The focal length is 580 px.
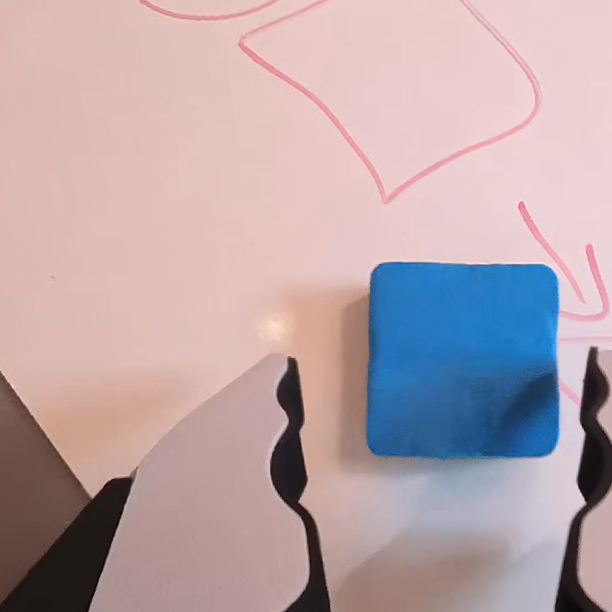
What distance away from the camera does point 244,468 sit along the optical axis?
0.094 meters

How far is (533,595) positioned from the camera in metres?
0.142

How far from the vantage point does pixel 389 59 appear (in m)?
0.191

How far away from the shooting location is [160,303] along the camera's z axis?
186 mm

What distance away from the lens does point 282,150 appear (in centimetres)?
19.1

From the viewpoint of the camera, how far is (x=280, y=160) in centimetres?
19.0

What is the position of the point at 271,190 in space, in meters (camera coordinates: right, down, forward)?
(-0.008, -0.032, 0.188)

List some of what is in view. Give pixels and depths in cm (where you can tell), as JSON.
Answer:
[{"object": "blue eraser", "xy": [460, 352], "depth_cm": 14.0}, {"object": "square", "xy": [397, 76], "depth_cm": 18.9}, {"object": "arrow", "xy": [551, 252]}]

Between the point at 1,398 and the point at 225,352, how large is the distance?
0.065m

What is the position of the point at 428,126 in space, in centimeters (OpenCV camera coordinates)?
(3.9, -5.3, 18.3)

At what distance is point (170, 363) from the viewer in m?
0.181

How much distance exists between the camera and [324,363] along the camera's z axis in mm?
172
